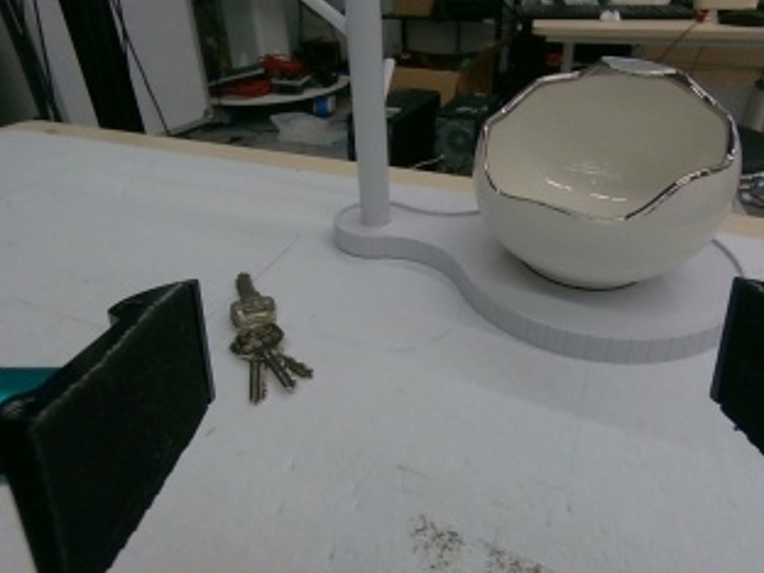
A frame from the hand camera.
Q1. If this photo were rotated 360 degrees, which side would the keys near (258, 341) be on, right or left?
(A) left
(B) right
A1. A

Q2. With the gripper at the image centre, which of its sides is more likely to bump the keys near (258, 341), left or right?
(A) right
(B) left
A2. B

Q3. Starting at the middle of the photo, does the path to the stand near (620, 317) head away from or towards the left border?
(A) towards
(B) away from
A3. B

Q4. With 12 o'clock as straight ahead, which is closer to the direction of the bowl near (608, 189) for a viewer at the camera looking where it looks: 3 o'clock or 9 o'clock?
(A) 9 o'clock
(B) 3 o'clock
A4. B

